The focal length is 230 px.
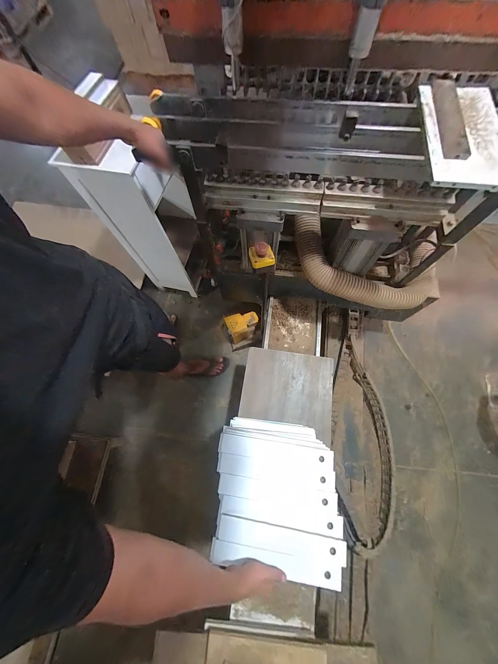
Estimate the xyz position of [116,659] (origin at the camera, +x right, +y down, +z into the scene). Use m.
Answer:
(-0.533, 1.324, 0.916)

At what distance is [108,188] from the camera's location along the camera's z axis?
854mm

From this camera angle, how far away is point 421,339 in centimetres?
136.6

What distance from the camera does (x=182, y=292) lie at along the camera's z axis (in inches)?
62.51

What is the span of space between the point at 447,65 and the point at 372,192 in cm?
27.4

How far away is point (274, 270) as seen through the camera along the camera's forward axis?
39.78 inches

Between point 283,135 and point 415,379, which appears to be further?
point 415,379

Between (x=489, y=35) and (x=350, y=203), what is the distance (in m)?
0.372

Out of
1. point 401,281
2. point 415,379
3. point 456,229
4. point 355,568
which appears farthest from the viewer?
point 415,379

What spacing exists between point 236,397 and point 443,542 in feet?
3.972

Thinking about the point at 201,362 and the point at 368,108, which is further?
the point at 201,362

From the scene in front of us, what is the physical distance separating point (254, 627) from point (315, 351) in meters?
0.996

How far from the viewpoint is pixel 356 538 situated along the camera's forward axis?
39.43 inches

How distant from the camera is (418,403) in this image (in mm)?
1261

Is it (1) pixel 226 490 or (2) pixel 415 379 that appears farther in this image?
(2) pixel 415 379

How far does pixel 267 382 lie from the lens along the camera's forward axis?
1.046m

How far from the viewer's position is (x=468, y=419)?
119.7cm

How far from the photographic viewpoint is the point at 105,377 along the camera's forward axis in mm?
1325

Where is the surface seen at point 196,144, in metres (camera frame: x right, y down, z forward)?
(-0.135, -0.483, 0.583)

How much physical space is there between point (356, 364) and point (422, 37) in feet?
3.631

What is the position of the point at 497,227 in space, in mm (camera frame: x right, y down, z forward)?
(1661, -698, 1517)

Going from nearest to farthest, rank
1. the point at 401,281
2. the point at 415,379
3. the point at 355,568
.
1. the point at 401,281
2. the point at 355,568
3. the point at 415,379

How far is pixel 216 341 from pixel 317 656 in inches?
51.77
